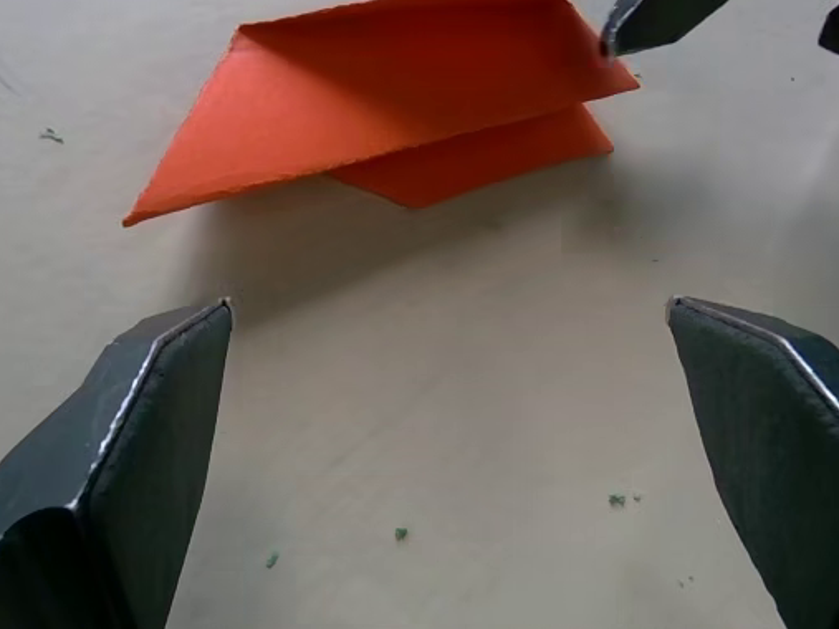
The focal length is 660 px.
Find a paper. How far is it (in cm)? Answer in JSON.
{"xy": [389, 76], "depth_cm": 15.5}
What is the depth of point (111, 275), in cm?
13.5
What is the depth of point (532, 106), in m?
0.171
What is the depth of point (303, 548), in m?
0.117
